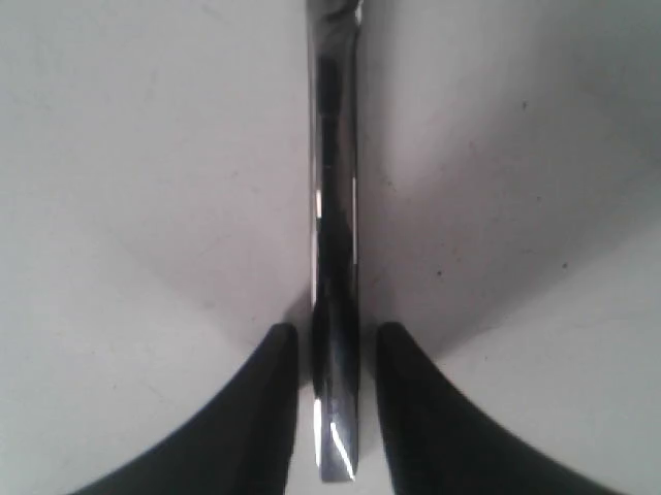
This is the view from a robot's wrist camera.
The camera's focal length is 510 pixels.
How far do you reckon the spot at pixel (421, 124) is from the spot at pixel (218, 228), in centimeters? 5.1 centimeters
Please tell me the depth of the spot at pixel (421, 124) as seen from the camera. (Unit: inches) 4.3 inches
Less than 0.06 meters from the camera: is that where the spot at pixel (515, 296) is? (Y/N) N
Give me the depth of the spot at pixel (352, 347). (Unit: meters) 0.115 meters
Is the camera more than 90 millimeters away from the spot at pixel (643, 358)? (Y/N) Y
